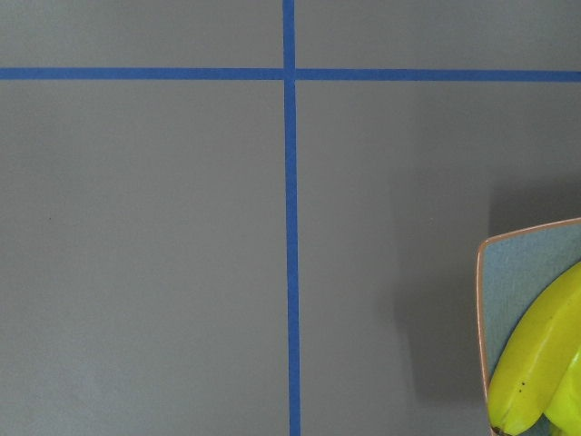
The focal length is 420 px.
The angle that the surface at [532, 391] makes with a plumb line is 75 degrees.
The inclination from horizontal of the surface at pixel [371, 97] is 0 degrees.
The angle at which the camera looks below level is 85 degrees.
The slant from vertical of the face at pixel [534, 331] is 20 degrees.
